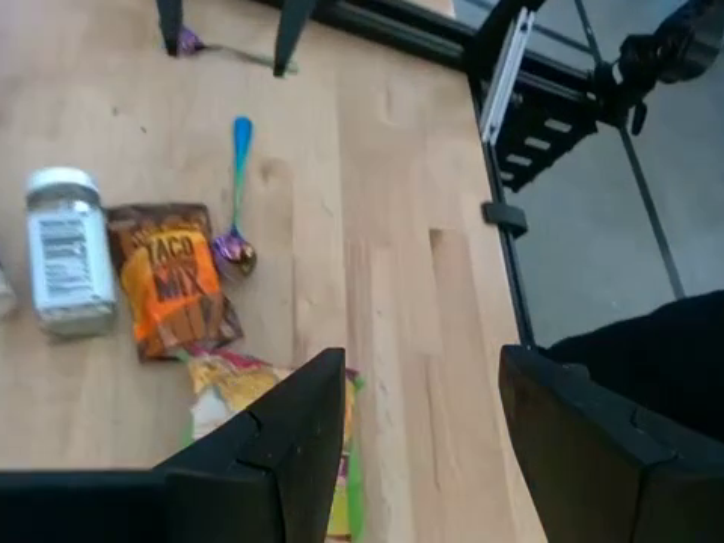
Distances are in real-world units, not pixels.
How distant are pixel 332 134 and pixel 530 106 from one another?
0.339 m

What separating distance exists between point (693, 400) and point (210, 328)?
0.692 m

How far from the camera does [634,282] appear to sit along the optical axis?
199.7cm

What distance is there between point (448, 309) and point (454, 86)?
312 millimetres

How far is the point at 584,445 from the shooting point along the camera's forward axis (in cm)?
7.0

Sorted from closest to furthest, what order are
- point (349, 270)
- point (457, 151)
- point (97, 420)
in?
1. point (97, 420)
2. point (349, 270)
3. point (457, 151)

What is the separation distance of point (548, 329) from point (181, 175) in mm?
1536

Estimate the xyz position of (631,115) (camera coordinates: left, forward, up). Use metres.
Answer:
(-0.413, 0.736, 0.239)

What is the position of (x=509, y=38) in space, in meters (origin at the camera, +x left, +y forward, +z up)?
(-0.173, 0.570, 0.274)

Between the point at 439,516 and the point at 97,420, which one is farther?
the point at 439,516

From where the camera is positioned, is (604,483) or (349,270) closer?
(604,483)

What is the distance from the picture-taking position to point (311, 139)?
480 millimetres

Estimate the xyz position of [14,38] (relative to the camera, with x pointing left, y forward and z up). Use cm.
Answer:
(28.0, 39.8, 18.8)

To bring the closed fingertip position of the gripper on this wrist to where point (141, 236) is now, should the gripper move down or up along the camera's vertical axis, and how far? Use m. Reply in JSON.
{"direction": "up", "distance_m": 0.046}

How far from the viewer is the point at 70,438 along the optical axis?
299 mm

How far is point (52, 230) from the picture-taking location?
30.5 centimetres

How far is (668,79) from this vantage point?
0.646 metres

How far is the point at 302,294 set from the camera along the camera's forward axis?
0.404m

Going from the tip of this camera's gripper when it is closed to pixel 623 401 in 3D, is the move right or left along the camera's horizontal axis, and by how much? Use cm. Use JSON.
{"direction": "right", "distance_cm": 2.8}

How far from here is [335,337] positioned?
0.400m

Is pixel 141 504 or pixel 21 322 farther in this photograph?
pixel 21 322

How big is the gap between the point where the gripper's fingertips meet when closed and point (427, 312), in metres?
0.342

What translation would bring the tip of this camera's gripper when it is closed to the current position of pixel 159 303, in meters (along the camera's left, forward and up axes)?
(0.150, 0.223, -0.002)

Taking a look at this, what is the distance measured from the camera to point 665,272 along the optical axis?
2118 millimetres

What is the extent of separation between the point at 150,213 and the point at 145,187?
30 millimetres

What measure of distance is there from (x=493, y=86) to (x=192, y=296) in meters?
0.439

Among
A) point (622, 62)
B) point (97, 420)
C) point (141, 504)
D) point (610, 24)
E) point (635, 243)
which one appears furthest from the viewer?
point (610, 24)
